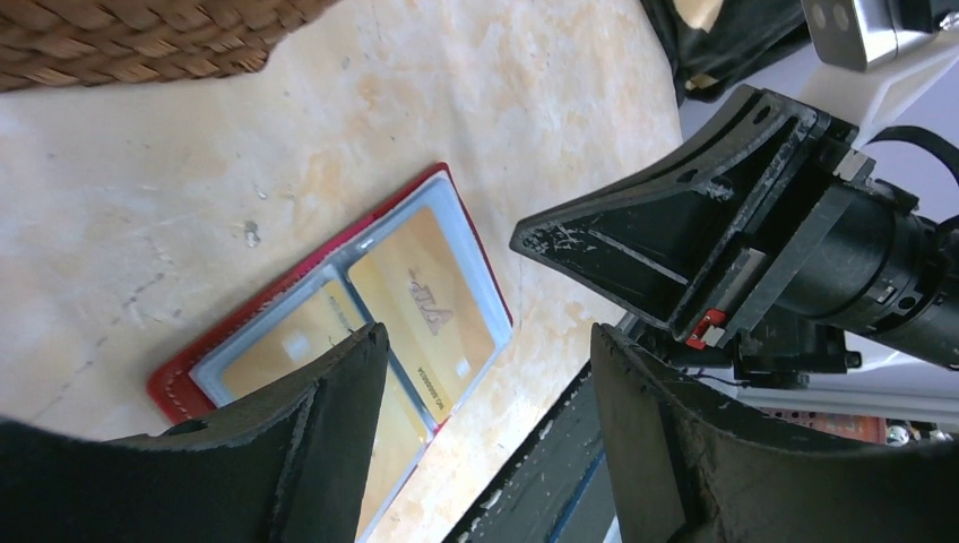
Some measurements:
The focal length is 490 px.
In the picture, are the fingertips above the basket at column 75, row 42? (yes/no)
no
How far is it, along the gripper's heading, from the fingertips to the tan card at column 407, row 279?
51 millimeters
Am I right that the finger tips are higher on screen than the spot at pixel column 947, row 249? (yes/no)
no
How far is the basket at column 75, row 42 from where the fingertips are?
120 millimeters
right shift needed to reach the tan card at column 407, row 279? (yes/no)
no
